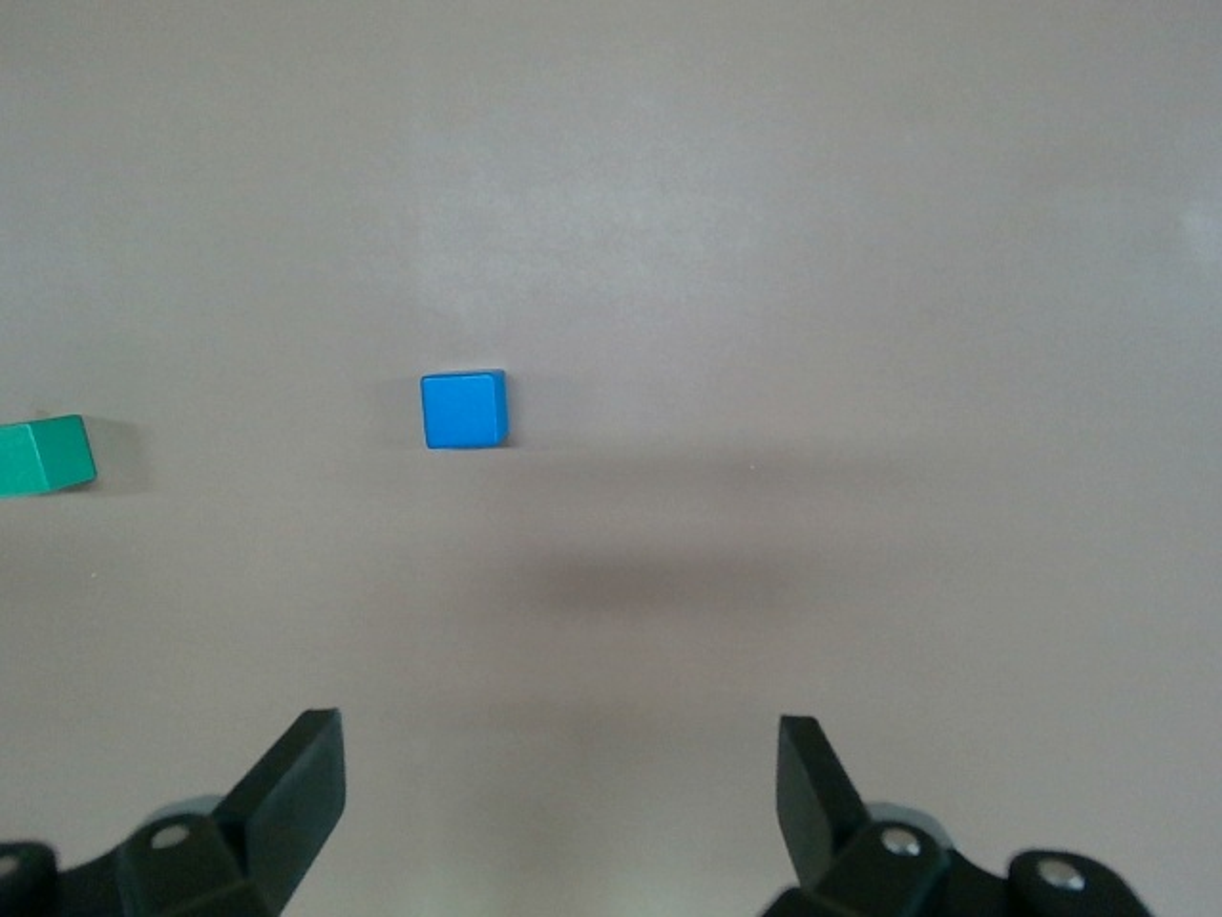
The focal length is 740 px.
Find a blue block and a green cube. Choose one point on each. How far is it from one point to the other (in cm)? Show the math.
Blue block: at (464, 402), depth ~ 50.1 cm
Green cube: at (44, 453), depth ~ 51.5 cm
Difference in the image plane ~ 30.1 cm
Depth difference = 51.5 - 50.1 = 1.4 cm
Total distance = sqrt(difference in the image plane**2 + depth difference**2) = sqrt(30.1**2 + 1.4**2) = 30.1 cm
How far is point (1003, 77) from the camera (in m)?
0.50
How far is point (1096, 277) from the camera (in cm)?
52.4
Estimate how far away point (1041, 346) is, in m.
0.53
